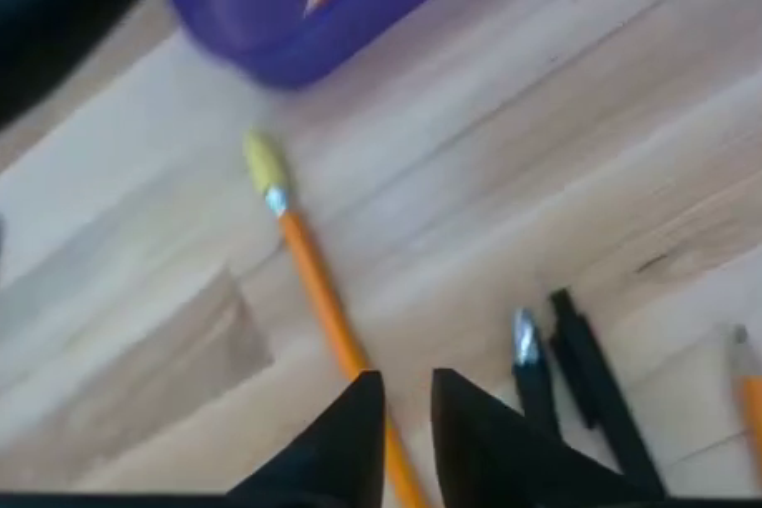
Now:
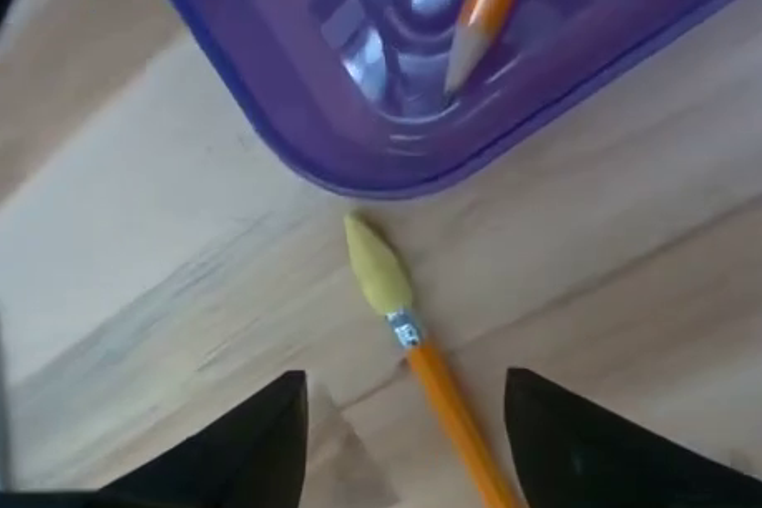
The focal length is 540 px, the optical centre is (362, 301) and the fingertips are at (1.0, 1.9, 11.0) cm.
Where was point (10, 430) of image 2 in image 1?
out of view
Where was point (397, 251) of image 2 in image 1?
[281, 158]
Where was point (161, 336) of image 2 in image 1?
[122, 234]
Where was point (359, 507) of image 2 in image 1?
[244, 370]
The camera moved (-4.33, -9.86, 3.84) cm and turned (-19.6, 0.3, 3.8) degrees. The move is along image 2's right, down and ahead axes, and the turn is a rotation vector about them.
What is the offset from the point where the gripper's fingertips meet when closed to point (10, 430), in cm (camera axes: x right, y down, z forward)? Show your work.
Same point in image 1: out of view, so can't triangulate
Estimated depth ~ 18.1 cm
Right of the camera = (x - centre x) * depth / focal length = (10 - 362) * 18.1 / 540 = -11.8 cm
Down from the camera = (y - centre y) * depth / focal length = (430 - 301) * 18.1 / 540 = 4.3 cm
From the fingertips = (right, down, depth) - fingertips = (-11.8, 4.3, 18.1) - (1.0, 1.9, 11.0) = (-12.8, 2.4, 7.1) cm
Between the fingers? no
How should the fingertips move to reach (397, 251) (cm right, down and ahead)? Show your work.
Same point in image 1: (281, 158)
Lens distortion: small
Without the rotation = (281, 158) rotated by (19.6, -0.3, -3.8) degrees = (246, -62)
Parallax in y = -62 - 251 = -313 px
Pixels from centre = -62 - 301 = -363 px
Depth = (focal length * move down - pixels from centre * move ahead) / parallax = (540 * (-9.86) - (-363) * 3.84) / (-313) = (-5324.4 - (-1393.92)) / (-313) = -3930.48 / (-313) = 12.6 cm
Right of the camera = (x - centre x) * depth / focal length = (397 - 362) * 12.6 / 540 = 0.8 cm
Down from the camera = (y - centre y) * depth / focal length = (251 - 301) * 12.6 / 540 = -1.2 cm
From the fingertips = (right, down, depth) - fingertips = (0.8, -1.2, 12.6) - (1.0, 1.9, 11.0) = (-0.2, -3.1, 1.6) cm
Between the fingers? no
